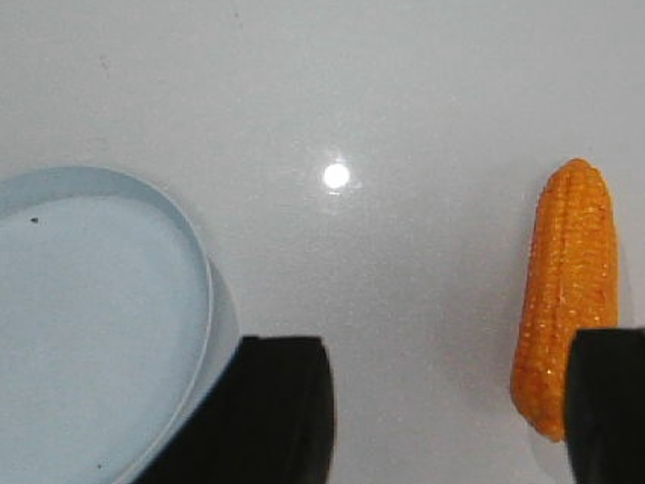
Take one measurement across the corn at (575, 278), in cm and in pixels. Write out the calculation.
True size ≈ 13.2 cm
Edges: (551, 438), (592, 165)
Size in the image = √((592 - 551)² + (438 - 165)²) = 276 px
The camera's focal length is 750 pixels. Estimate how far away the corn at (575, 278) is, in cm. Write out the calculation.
Depth = focal length · true size / size in the image = 750 · 13.2 / 276 = 35.9 cm
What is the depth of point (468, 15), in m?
0.46
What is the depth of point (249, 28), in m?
0.47
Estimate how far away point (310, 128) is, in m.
0.43
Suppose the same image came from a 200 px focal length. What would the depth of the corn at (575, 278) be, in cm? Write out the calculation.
Depth = focal length · true size / size in the image = 200 · 13.2 / 276 = 9.6 cm
